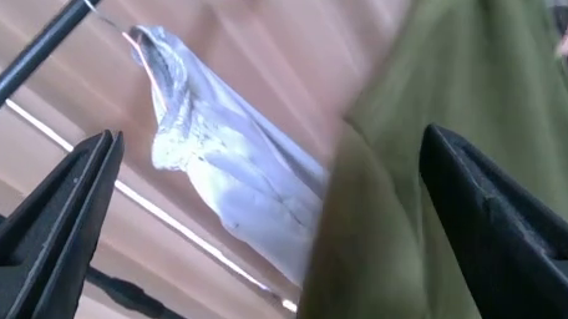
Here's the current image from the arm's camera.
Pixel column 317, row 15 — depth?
It's roughly 0.982 m from the lens.
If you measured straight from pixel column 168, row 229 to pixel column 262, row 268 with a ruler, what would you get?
Around 0.328 m, point to point.
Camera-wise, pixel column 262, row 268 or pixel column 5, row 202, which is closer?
I'd say pixel column 5, row 202.
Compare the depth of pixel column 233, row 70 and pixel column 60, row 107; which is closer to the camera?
The closer one is pixel column 60, row 107.
